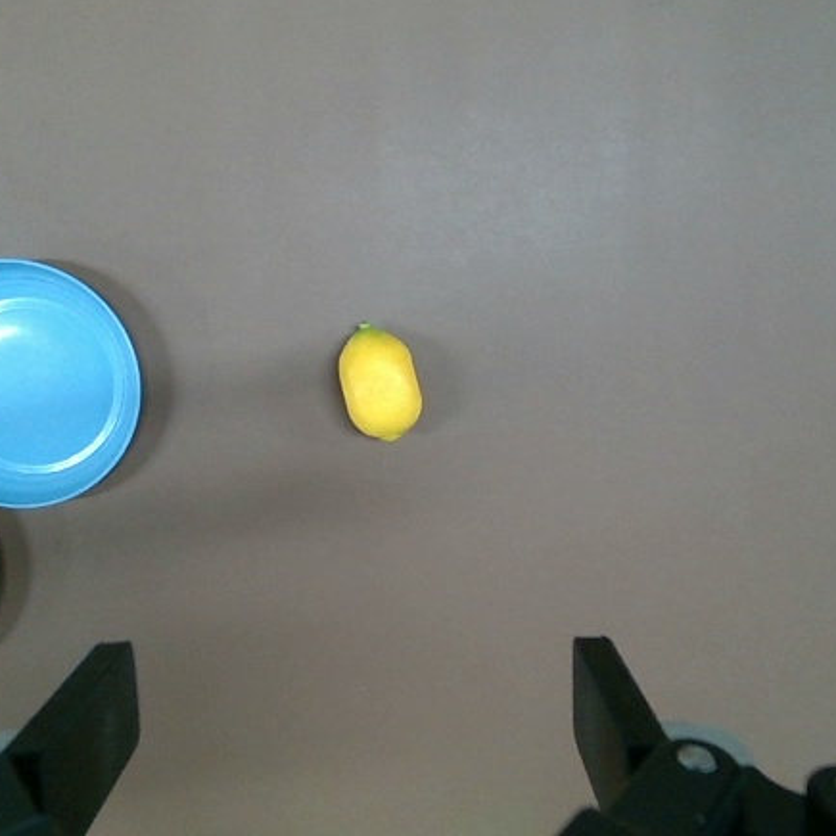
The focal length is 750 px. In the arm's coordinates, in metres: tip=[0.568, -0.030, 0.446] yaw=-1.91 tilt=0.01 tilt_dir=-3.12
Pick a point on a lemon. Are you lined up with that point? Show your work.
Lemon: pixel (380, 384)
Where the gripper would land: (383, 391)
Offset right in the picture ≈ -0.002 m
Offset up in the picture ≈ 0.006 m
Picture right, in the arm's axes = (cos(yaw), sin(yaw)) = (cos(-1.91), sin(-1.91)) = (-0.333, -0.943)
Picture up, in the arm's axes = (-sin(yaw), cos(yaw)) = (0.943, -0.333)
Move = offset right × picture right + offset up × picture up = -0.002 × (-0.333, -0.943) + 0.006 × (0.943, -0.333) = (0.006, 0.000) m
New position = tip + move = (0.568, -0.030) + (0.006, 0.000) = (0.574, -0.030) m
Length of the move = √(0.006² + 0.000²) = 0.006 m
Lined up (within 0.02 m)? 0.006 < 0.02, so yes
